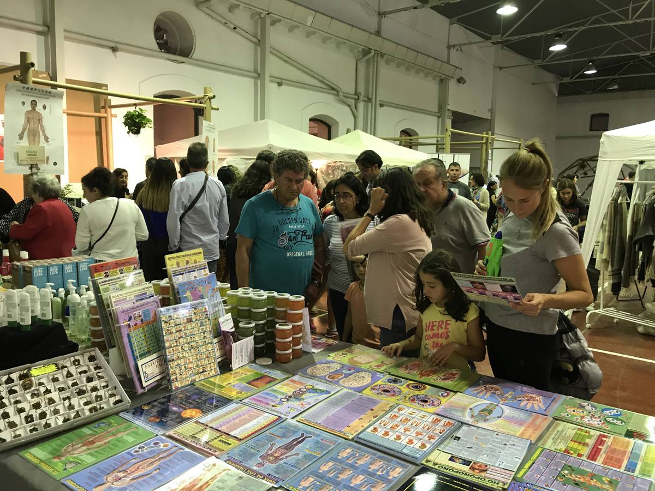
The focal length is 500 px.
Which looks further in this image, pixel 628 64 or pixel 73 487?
pixel 628 64

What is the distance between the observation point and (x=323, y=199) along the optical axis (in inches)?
175

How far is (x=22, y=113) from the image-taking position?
2961 mm

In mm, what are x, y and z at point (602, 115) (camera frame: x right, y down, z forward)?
(11279, -5332, 20391)

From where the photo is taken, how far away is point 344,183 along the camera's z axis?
3.25m

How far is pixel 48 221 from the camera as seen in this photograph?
3381 millimetres

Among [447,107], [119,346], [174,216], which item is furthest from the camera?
[447,107]

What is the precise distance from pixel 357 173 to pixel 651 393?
312 cm

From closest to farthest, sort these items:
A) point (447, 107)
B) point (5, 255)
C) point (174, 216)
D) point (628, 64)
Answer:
point (5, 255), point (174, 216), point (447, 107), point (628, 64)

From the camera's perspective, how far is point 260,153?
14.8 feet

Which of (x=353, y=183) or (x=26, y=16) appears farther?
(x=26, y=16)

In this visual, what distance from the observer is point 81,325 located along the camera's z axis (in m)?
2.12

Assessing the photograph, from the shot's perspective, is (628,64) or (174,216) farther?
(628,64)

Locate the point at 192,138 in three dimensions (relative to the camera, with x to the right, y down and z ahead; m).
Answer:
(-1.79, -1.42, 6.61)

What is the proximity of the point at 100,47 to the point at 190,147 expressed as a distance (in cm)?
425

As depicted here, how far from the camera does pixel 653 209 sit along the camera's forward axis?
193 inches

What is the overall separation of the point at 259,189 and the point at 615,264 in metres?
3.89

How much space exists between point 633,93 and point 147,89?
19227mm

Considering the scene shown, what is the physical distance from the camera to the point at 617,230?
5.32 m

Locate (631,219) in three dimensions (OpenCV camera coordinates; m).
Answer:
(3.20, -0.28, 5.23)

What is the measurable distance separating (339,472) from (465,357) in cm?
96

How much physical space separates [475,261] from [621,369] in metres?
2.24

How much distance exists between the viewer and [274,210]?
264cm
